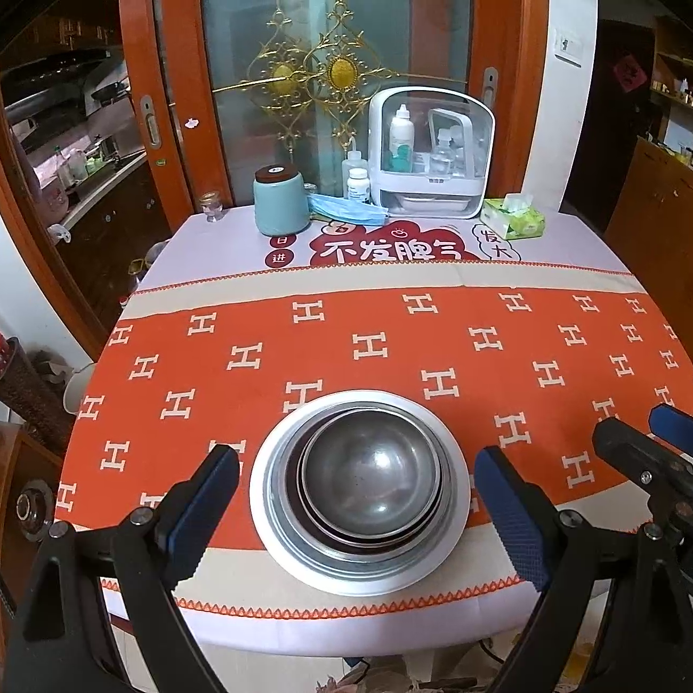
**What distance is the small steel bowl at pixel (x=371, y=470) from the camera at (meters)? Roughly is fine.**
0.26

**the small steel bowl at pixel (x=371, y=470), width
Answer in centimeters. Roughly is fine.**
11

